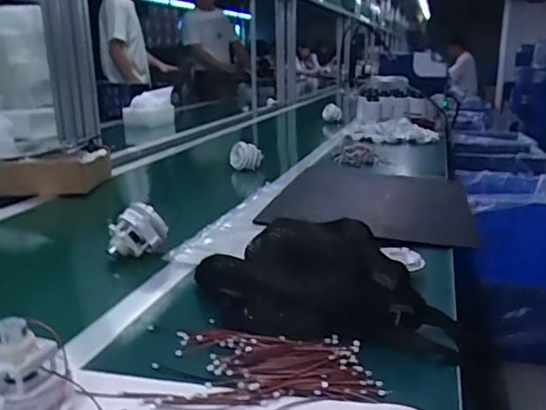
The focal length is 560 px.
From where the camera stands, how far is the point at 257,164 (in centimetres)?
146.6

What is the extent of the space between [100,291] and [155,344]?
836 mm

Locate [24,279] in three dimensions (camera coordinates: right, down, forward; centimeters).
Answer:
(-50.2, 15.2, 114.6)

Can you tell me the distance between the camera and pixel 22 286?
113.9 cm

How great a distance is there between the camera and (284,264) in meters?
0.60

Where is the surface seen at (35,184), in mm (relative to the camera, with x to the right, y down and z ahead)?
(-509, -44, 1219)

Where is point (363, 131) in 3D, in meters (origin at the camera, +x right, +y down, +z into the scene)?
(0.350, -0.283, 2.153)

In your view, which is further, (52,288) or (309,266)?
(52,288)

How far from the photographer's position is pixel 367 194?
1.13 meters

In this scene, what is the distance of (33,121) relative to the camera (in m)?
2.00

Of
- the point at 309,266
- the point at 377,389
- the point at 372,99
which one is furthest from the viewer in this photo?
the point at 372,99

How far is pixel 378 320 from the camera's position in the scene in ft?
1.88

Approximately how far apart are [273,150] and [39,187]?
159.5 cm

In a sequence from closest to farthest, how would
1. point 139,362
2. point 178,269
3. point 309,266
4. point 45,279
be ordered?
point 139,362
point 309,266
point 178,269
point 45,279

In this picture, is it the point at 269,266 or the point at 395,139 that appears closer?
the point at 269,266

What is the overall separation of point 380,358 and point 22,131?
1.82 m

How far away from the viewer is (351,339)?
21.68 inches

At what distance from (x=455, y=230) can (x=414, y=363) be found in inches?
28.04

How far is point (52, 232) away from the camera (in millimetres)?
1186

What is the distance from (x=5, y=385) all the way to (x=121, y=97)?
7.571ft

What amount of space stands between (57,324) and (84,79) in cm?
57.7

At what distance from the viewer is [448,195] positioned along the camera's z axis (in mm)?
1217
